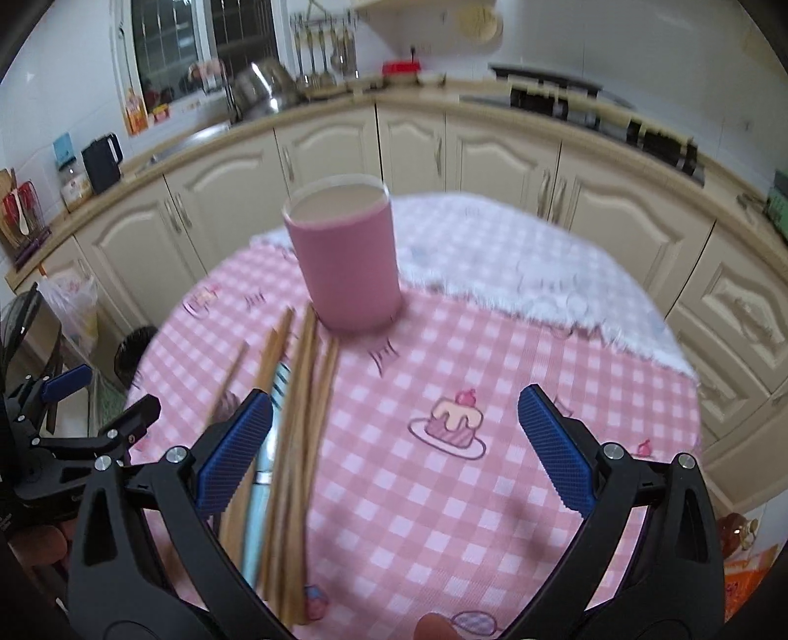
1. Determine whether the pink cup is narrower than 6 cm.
nope
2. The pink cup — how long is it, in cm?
approx. 13.4 cm
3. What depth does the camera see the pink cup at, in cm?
approx. 18.7 cm
